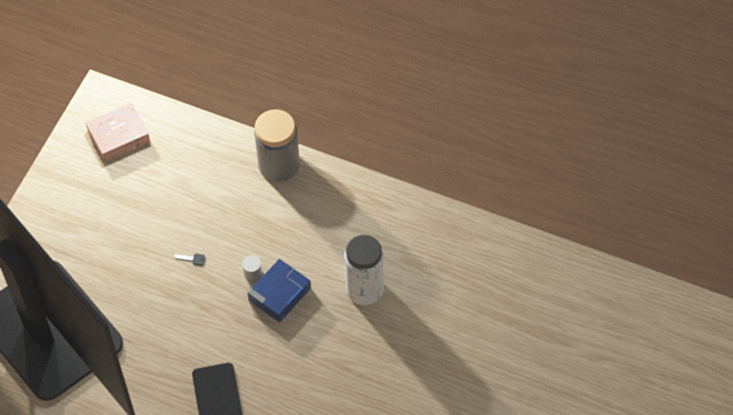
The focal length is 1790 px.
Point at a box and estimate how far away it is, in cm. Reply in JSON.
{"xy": [117, 131], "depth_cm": 312.2}
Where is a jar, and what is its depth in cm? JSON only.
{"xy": [277, 145], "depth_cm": 299.8}
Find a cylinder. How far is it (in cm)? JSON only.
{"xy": [251, 267], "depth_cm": 297.9}
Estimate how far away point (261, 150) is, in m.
3.02
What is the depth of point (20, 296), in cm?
278.3
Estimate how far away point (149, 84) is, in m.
4.12
